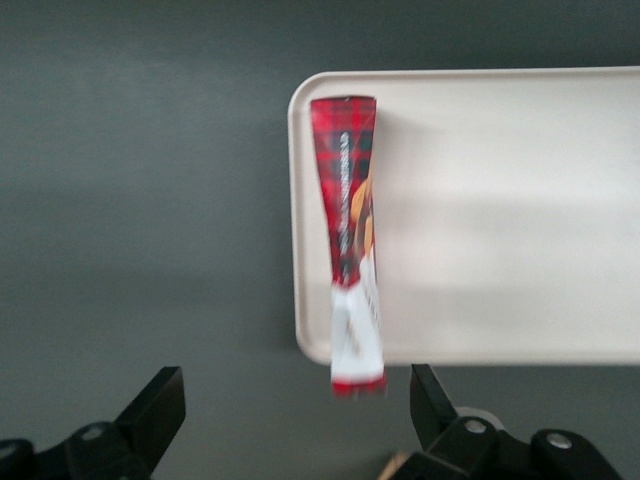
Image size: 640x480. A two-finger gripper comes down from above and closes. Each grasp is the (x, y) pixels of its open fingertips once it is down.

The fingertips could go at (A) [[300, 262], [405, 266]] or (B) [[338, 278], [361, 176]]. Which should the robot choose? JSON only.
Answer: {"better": "A", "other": "too_narrow"}

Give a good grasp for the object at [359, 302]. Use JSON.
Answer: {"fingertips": [[315, 251], [387, 246]]}

